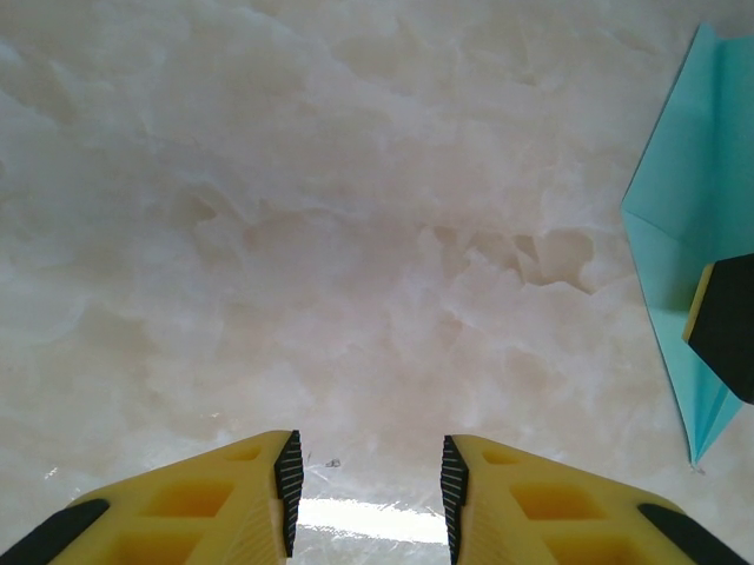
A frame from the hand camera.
If the end effector should aim straight at the teal paper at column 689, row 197, what in-plane move is needed, in inches? No need to be exact. Leave out the unit. Use signs: + is left and up. -6, 1
Say the depth of the teal paper. Measure in inches. No need to be exact. Leave out the unit. 9
